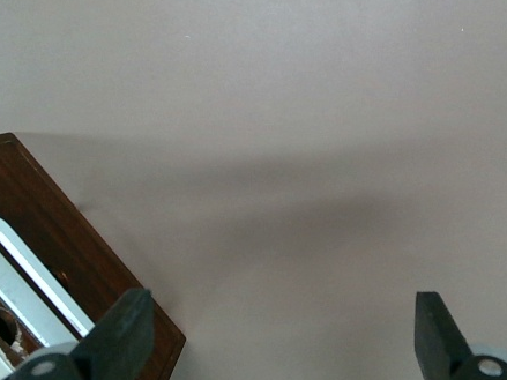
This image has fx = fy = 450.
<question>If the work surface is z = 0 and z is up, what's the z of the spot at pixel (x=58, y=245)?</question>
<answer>81 millimeters</answer>
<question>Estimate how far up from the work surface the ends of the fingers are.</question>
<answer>414 millimeters</answer>
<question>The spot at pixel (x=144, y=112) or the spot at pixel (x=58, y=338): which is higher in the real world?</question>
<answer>The spot at pixel (x=58, y=338)</answer>
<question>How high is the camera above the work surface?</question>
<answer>565 millimeters</answer>
